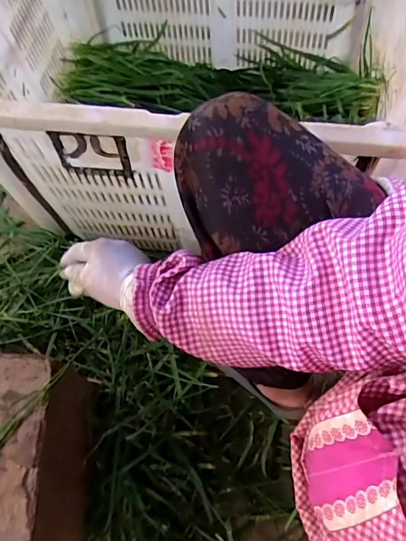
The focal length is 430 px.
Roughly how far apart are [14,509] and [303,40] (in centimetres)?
92.2

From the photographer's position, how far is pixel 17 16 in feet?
2.38

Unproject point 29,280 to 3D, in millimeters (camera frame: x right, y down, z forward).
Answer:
(-306, 21, 788)

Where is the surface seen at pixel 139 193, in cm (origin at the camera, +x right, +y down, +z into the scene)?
(-8.8, -10.7, 63.0)

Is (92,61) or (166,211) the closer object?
(166,211)

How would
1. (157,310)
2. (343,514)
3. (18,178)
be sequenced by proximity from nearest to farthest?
(343,514)
(157,310)
(18,178)

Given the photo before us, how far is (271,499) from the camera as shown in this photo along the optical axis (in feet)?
2.00

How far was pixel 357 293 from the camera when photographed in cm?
31.3

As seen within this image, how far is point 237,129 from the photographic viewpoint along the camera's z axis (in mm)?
379

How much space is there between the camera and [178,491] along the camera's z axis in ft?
2.01

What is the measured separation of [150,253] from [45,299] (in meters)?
0.20

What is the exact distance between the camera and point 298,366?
0.37 metres

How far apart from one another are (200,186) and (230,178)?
31 mm

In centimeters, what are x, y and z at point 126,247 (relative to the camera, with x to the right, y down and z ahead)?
(-7.9, -2.3, 46.2)

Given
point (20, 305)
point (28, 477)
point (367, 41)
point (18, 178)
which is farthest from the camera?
point (367, 41)

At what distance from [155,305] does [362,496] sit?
0.23 m

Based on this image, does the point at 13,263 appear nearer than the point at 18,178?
No

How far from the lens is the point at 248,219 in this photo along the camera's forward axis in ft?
1.29

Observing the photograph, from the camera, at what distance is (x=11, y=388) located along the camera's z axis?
0.51 meters

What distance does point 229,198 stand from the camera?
0.39 meters

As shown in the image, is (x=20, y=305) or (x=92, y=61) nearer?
(x=20, y=305)

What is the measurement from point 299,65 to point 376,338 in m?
0.74

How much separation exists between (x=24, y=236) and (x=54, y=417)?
40.4 cm
